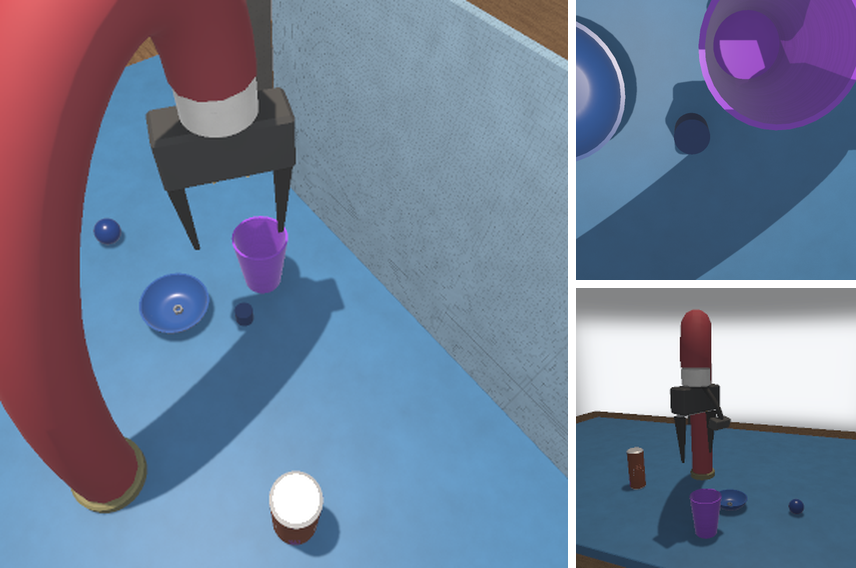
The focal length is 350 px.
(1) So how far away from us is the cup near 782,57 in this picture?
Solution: It's roughly 252 mm from the lens.
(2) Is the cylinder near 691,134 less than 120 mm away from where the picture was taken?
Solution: no
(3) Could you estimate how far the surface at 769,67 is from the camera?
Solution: 263 mm.
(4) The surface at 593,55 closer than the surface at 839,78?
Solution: no
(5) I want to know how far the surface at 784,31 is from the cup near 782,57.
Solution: Straight line: 19 mm.
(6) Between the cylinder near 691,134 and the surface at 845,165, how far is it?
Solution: I get 135 mm.
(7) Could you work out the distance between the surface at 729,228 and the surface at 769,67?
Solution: roughly 140 mm
